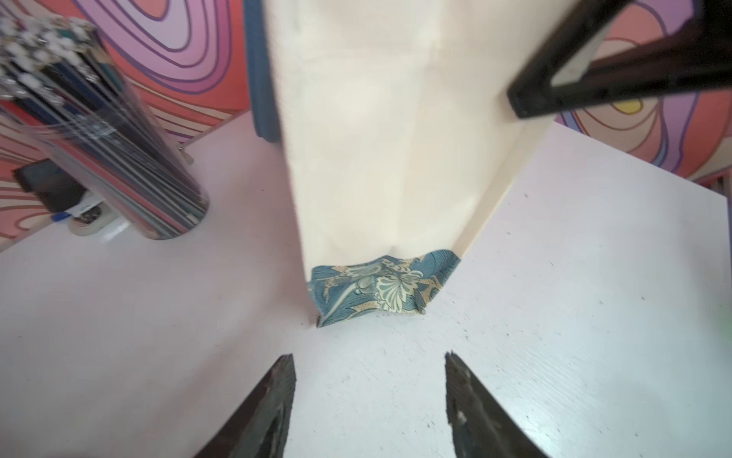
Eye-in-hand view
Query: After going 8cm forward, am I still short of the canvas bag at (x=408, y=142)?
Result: No
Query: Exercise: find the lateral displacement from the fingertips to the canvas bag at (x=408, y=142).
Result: Right by 1.9cm
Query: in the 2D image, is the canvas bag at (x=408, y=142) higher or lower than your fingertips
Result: Higher
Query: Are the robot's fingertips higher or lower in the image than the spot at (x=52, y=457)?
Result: Higher
